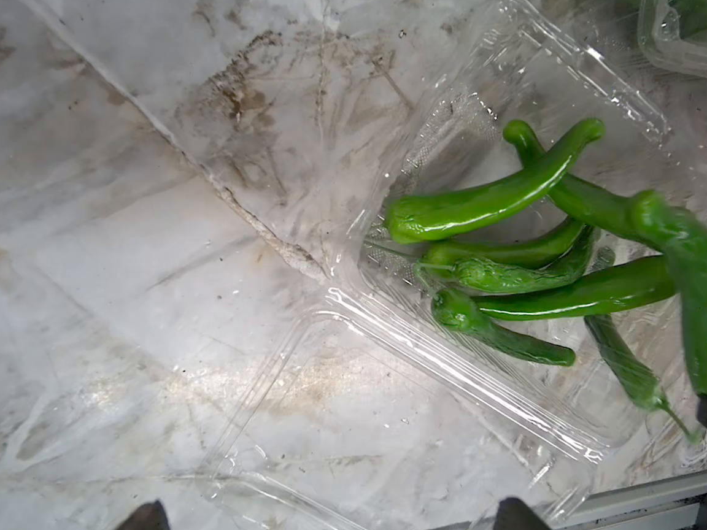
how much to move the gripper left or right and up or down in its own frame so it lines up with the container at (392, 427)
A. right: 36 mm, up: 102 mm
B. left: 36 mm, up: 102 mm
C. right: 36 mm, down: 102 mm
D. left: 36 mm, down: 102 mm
C

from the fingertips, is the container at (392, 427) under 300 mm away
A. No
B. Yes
B

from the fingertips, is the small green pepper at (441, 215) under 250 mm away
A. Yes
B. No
A

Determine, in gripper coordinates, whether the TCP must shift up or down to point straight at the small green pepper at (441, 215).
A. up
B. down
A

